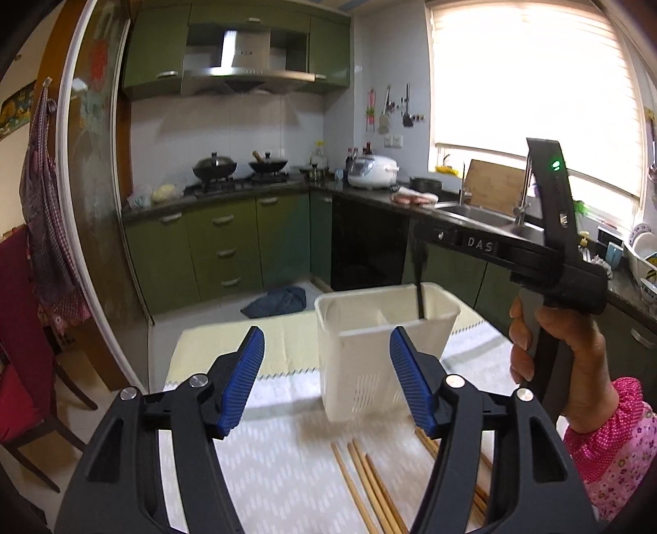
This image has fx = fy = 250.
Between the spot at pixel [277, 211] and the spot at pixel [129, 281], the more distant from the lens is the spot at pixel [277, 211].
From the camera's viewpoint, the farther of the spot at pixel [193, 245] and the spot at pixel [327, 291] is the spot at pixel [327, 291].
Along the camera's viewing axis, the spot at pixel [456, 277] is 0.9 m out.
The spot at pixel [138, 296] sits 1.3 m from the camera.
Measured point to point, the spot at pixel [129, 281] and the spot at pixel [138, 296] are 0.2 m apart.
